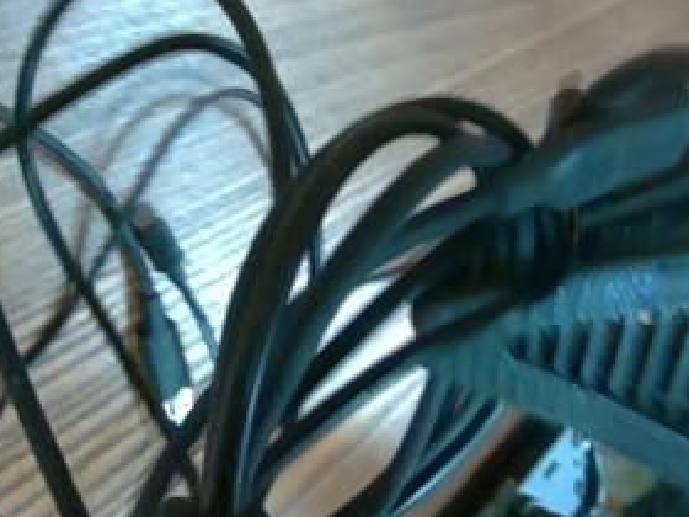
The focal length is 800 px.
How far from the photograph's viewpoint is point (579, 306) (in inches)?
5.20

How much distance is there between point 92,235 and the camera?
238mm

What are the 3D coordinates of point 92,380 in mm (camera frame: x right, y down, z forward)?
(-81, 39, 247)

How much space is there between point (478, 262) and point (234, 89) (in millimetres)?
162

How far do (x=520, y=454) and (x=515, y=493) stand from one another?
34mm

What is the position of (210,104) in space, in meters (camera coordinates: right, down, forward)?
(-0.046, -0.053, 0.270)

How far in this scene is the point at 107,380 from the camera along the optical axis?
0.251 m

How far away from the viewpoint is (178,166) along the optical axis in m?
0.262

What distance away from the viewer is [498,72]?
421 mm

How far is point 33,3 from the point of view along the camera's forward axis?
21.1 cm

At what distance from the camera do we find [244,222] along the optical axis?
11.47 inches

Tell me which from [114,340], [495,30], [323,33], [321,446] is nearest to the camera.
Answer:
[114,340]

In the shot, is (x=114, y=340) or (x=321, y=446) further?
(x=321, y=446)

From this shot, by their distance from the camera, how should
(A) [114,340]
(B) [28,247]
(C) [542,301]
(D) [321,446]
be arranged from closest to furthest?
(C) [542,301], (B) [28,247], (A) [114,340], (D) [321,446]

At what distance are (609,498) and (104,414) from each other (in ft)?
1.293

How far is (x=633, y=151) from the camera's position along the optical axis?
5.39 inches

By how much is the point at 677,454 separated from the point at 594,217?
0.043m

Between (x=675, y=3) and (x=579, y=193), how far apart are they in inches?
20.91

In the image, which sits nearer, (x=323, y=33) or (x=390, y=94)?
(x=323, y=33)

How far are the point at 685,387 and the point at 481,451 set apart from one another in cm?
35.1

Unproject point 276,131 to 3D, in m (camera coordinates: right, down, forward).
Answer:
(-0.026, -0.047, 0.295)

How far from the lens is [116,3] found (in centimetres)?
23.3

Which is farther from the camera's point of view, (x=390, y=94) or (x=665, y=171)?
(x=390, y=94)
